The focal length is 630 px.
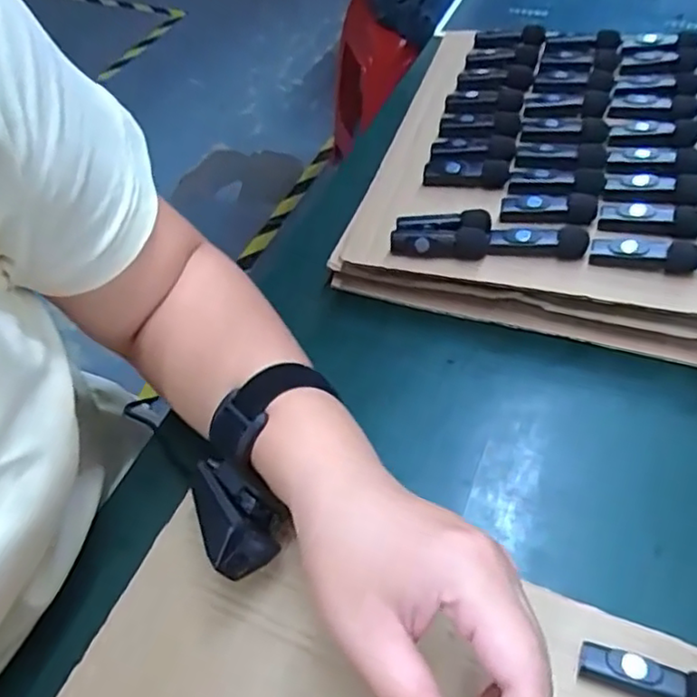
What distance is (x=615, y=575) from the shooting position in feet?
1.092

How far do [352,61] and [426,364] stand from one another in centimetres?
121.8

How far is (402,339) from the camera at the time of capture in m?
0.460

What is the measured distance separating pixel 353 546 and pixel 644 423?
9.46 inches

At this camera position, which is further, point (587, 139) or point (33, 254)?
point (587, 139)

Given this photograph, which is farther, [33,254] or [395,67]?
[395,67]

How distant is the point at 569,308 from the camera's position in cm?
41.7

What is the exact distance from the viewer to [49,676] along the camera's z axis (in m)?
0.326

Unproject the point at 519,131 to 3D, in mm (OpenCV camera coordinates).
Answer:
(133, -170, 491)

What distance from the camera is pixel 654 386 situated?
405 millimetres

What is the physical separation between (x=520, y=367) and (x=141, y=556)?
0.266 m

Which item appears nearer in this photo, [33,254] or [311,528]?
[311,528]

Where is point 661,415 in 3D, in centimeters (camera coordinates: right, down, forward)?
(19.4, 4.2, 39.0)

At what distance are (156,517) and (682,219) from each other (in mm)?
385

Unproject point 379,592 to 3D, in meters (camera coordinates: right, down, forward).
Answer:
(0.011, 0.087, 0.223)

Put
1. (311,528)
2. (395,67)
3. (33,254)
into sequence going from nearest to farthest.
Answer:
(311,528), (33,254), (395,67)

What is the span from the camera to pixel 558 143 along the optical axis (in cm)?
48.1

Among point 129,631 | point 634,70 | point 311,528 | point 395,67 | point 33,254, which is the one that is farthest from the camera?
point 395,67

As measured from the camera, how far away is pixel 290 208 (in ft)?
5.469

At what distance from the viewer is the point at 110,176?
303 mm

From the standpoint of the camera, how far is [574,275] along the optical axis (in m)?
0.412

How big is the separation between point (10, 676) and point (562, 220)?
1.411 ft

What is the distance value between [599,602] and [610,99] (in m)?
0.391
